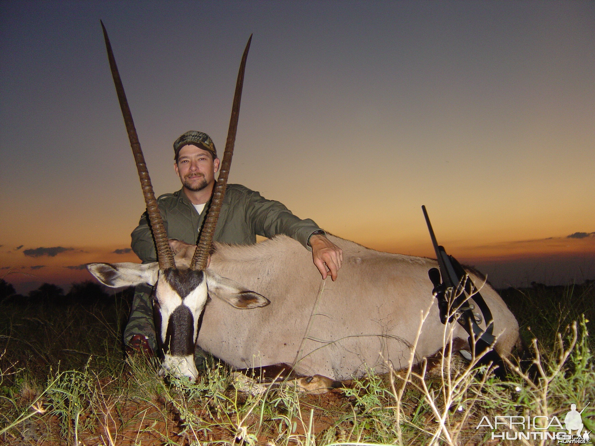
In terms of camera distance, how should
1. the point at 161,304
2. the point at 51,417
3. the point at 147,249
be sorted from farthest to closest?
the point at 147,249, the point at 161,304, the point at 51,417

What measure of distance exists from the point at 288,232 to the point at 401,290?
1.26m

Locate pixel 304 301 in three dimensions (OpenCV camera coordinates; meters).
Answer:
(0.06, 0.70, 3.41)

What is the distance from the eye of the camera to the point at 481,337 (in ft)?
9.31

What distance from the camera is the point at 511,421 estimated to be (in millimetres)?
1781

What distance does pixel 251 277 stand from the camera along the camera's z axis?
12.2ft

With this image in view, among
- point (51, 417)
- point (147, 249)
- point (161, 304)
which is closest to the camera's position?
point (51, 417)

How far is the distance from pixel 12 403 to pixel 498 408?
3.16 metres

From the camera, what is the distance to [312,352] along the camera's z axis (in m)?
3.15

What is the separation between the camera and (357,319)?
10.8 ft

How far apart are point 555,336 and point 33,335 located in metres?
7.86

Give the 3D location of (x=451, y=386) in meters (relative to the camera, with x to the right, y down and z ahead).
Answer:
(0.73, 0.77, 1.79)

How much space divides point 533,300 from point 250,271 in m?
5.72

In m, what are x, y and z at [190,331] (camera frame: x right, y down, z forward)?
(-0.82, 0.83, 2.92)

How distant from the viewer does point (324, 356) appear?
3.27 meters

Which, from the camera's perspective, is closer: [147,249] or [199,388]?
[199,388]

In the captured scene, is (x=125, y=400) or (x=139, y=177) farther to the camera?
(x=139, y=177)

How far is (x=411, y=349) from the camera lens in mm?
3309

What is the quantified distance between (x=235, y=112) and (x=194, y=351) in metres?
2.17

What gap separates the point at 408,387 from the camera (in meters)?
2.78

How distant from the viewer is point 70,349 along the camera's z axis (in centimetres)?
459

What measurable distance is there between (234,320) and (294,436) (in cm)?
186
